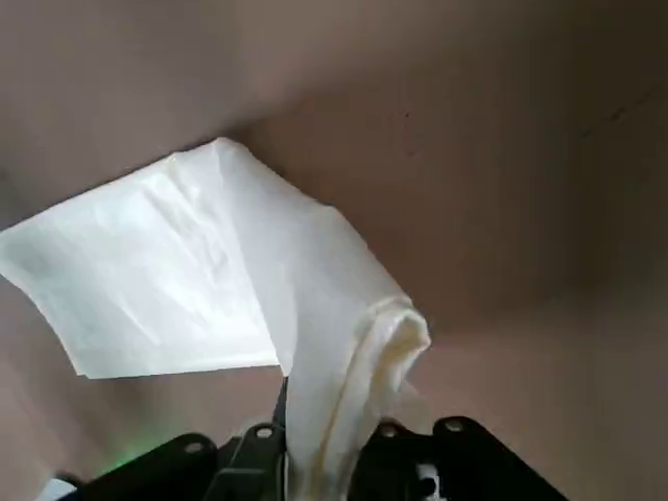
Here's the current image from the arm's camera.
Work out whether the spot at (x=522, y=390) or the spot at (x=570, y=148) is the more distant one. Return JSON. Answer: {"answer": "spot at (x=522, y=390)"}
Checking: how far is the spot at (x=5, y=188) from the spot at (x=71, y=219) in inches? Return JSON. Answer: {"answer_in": 4.3}
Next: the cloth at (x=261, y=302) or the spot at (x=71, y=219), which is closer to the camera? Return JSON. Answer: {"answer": "cloth at (x=261, y=302)"}
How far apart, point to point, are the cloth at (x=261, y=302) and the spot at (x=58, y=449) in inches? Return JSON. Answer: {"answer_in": 34.4}
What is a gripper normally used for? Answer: It is used for grasping and holding objects.
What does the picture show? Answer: A black robotic gripper is at a piece of white, folded, cloth-like material over a plain brownish surface.
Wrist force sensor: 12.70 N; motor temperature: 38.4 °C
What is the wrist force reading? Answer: 12.70 N
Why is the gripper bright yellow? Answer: The gripper isn't yellow; it is black.
